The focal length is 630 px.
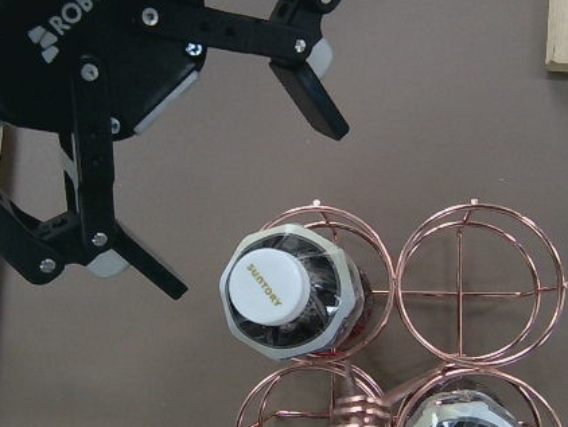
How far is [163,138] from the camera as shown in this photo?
1.597 ft

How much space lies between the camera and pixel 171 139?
0.486 metres

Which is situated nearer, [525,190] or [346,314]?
[346,314]

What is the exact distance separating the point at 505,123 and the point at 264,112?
17.7cm

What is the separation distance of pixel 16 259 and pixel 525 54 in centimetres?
38.9

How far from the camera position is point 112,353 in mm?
465

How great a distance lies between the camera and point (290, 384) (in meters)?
0.444

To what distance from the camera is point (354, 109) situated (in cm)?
47.1

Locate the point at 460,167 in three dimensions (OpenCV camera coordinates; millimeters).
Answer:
(128, -33, 453)

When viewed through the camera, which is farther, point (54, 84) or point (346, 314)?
point (346, 314)

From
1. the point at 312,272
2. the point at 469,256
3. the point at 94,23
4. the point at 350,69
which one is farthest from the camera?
the point at 350,69

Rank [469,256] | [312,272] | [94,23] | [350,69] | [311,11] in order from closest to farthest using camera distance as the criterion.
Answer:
1. [94,23]
2. [311,11]
3. [312,272]
4. [469,256]
5. [350,69]

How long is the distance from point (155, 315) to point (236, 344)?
0.065 metres

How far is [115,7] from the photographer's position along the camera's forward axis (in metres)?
0.191

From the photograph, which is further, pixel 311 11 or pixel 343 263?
pixel 343 263

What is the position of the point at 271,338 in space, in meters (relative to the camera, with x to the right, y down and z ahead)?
(-0.006, 0.063, 0.314)

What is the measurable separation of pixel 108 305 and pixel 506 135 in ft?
1.047

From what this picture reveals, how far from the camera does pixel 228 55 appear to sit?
1.609 feet

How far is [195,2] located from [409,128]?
0.950 ft

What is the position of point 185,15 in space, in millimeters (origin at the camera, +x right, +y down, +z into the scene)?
(-31, -61, 199)

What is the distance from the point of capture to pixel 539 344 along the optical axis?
41.3 cm

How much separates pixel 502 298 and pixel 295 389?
160 mm

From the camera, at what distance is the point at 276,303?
0.296 m
